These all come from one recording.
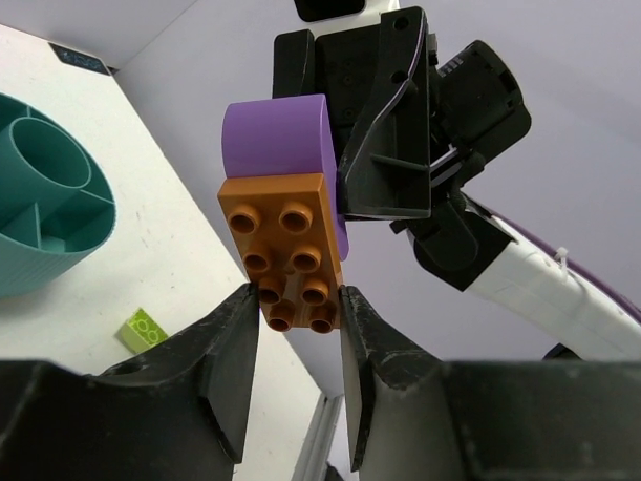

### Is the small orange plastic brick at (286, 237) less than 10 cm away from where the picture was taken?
No

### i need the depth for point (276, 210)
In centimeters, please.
12.3 cm

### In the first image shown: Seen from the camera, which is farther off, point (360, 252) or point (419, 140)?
Point (360, 252)

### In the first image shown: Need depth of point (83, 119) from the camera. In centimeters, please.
56.3 cm

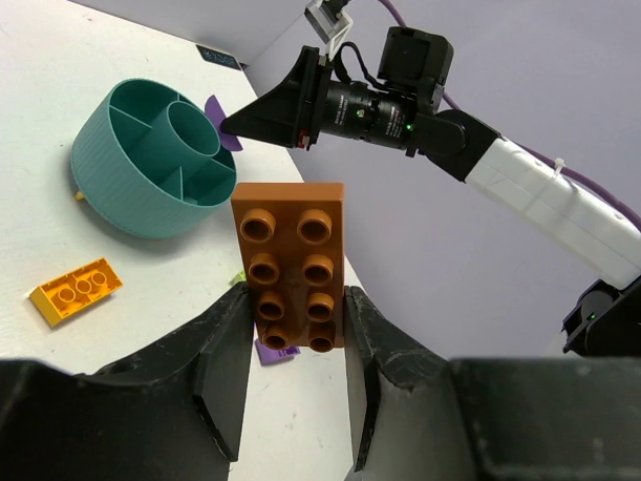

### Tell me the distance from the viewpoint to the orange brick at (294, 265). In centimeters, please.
12.7 cm

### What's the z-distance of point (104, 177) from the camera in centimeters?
36.4 cm

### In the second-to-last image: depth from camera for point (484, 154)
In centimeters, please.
29.3 cm

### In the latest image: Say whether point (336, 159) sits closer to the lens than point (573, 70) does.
No

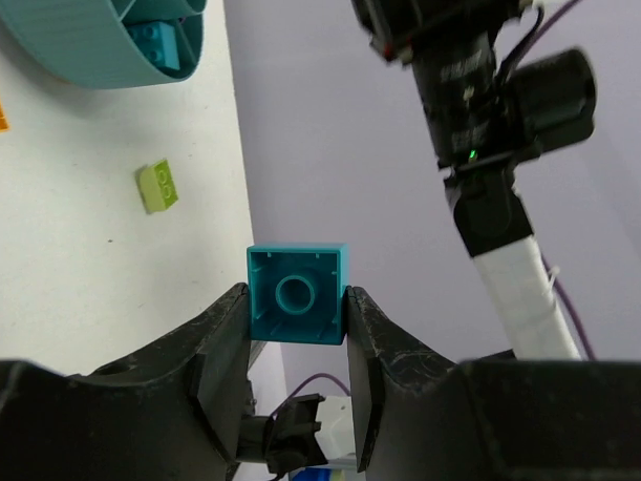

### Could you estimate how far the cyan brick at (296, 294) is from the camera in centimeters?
14.3 cm

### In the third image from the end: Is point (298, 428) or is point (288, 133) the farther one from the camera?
Point (298, 428)

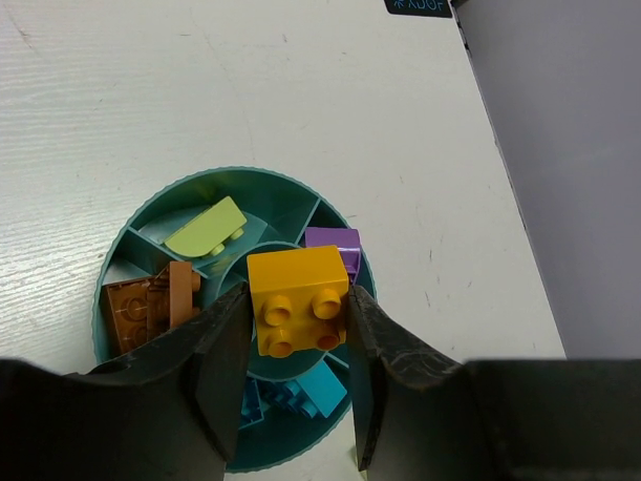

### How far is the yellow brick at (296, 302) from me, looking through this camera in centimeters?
13.5 cm

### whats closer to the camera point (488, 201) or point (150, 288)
Point (150, 288)

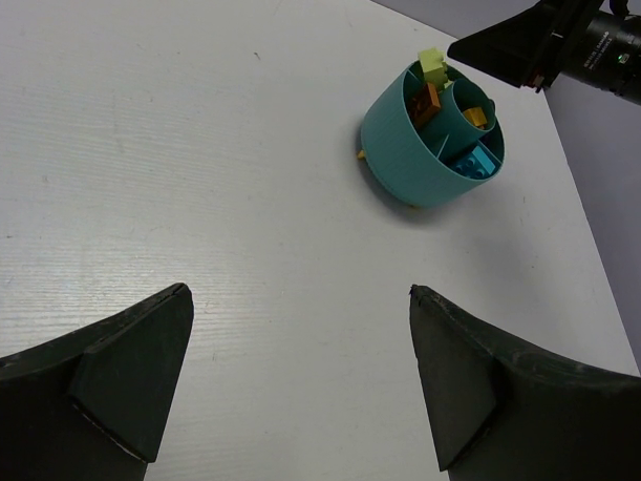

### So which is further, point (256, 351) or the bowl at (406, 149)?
The bowl at (406, 149)

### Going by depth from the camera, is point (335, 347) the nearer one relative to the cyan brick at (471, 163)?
Yes

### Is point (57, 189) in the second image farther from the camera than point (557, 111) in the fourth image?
No

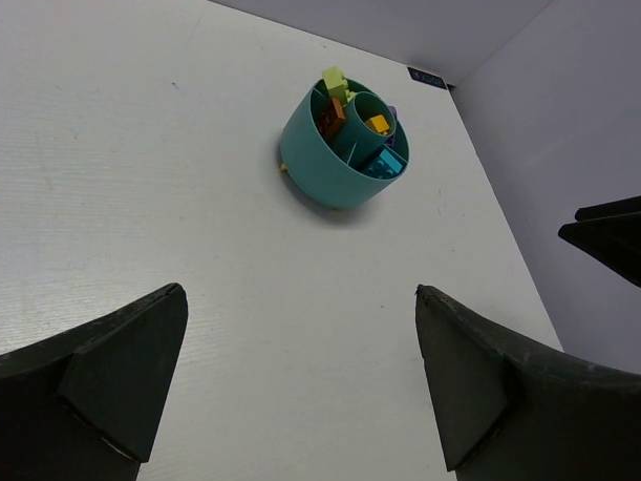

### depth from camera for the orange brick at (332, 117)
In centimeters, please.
47.4 cm

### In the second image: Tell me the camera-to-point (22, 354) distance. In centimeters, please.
30.3 cm

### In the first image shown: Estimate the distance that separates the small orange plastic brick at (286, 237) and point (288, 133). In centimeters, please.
3.1 cm

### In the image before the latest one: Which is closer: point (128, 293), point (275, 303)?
Point (128, 293)

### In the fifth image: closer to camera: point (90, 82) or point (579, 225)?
Point (90, 82)

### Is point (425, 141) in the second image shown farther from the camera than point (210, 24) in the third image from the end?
Yes

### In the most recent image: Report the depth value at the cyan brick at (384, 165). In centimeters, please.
50.0 cm

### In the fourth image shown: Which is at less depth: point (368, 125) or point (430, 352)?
Point (430, 352)

